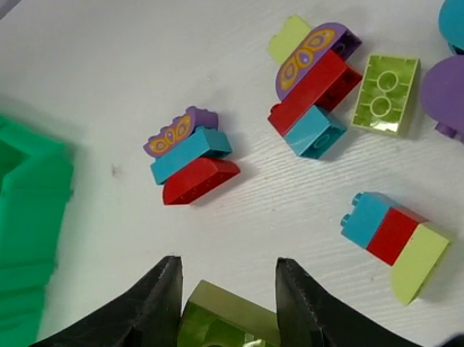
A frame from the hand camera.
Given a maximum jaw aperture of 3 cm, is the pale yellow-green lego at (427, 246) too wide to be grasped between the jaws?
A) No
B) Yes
A) No
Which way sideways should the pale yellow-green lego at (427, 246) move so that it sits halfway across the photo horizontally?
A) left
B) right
A) left
